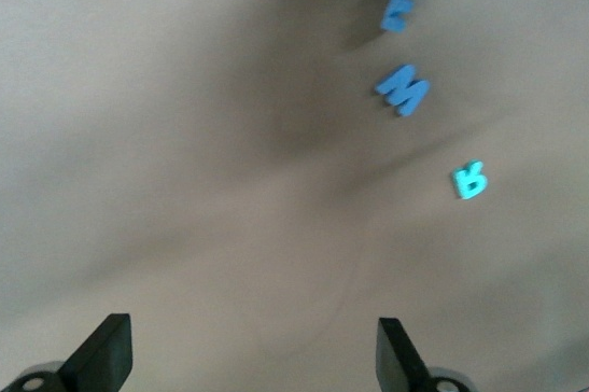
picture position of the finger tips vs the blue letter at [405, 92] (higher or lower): lower
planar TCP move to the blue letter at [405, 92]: 11.2 centimeters to the right / 11.8 centimeters up
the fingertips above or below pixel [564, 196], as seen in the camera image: below
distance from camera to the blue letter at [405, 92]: 34.2 centimeters
